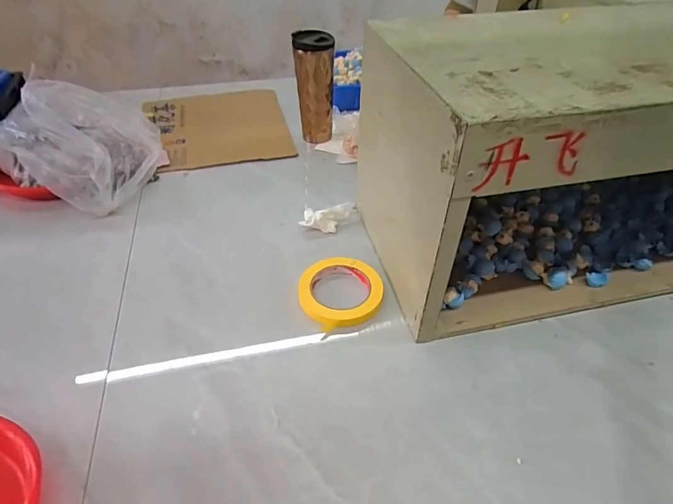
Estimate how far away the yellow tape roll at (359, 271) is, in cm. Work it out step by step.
Opposite edges: (297, 294), (383, 294)
Physical span ≈ 11.5 cm
Apparent span = 383 - 297 = 86 px
Focal length ≈ 420 px
Distance = focal length * physical span / apparent span = 420 * 11.5 / 86 = 56.2 cm
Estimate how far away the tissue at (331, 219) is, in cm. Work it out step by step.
Opposite edges: (298, 223), (358, 215)
Physical span ≈ 9.4 cm
Apparent span = sqrt((358 - 298)^2 + (223 - 215)^2) = 61 px
Distance = focal length * physical span / apparent span = 420 * 9.4 / 61 = 64.7 cm
